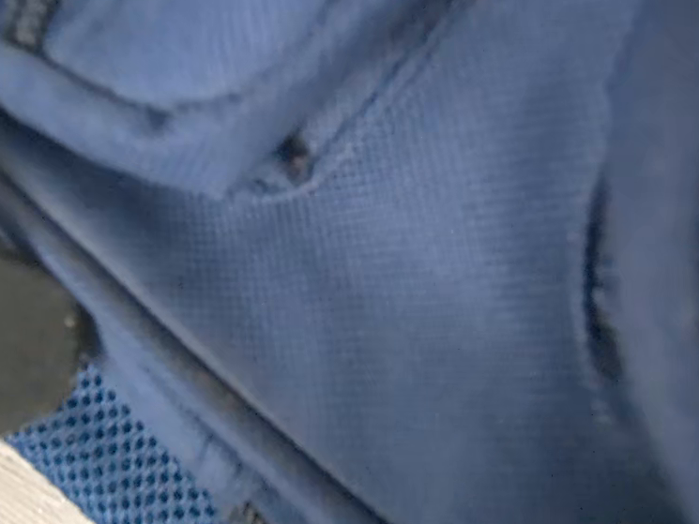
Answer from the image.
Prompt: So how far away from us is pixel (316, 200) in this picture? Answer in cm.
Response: 7.1 centimeters.

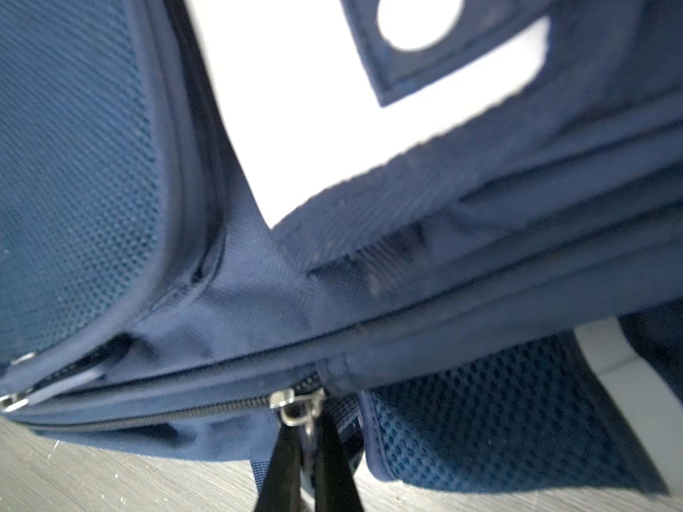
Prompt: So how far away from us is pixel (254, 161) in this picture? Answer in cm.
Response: 7.1 centimeters.

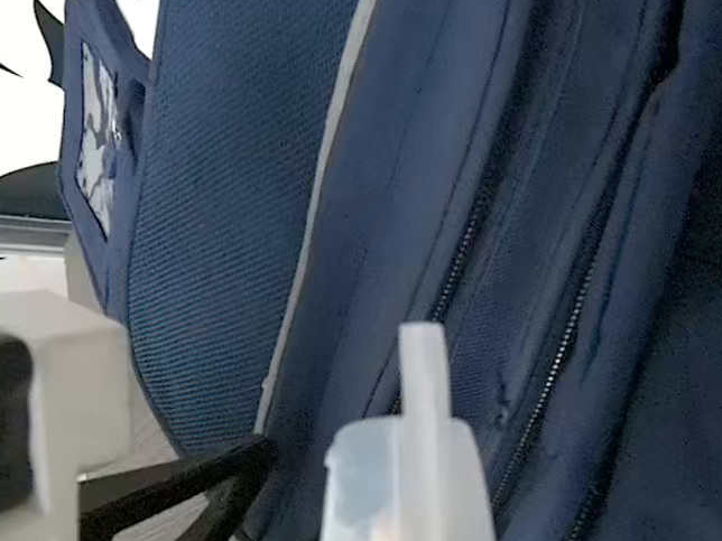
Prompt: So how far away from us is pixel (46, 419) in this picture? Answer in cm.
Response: 13.5 centimeters.

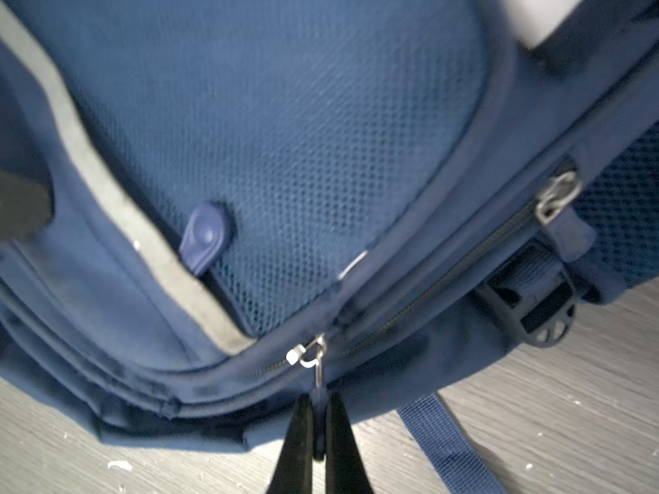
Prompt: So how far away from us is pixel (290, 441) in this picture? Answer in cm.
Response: 6.8 centimeters.

